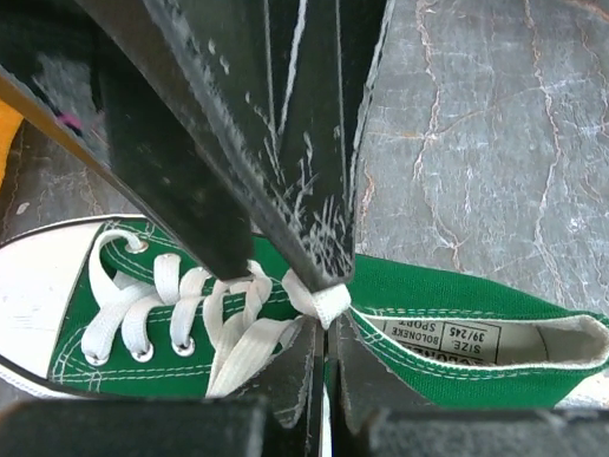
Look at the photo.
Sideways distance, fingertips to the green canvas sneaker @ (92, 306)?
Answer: Left 9.5 centimeters
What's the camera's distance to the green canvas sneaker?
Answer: About 18.4 centimeters
